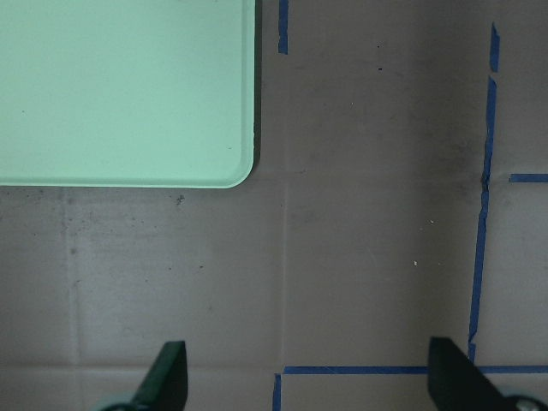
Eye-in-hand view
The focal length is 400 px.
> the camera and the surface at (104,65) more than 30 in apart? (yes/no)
No.
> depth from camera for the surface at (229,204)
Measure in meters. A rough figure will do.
0.45 m.
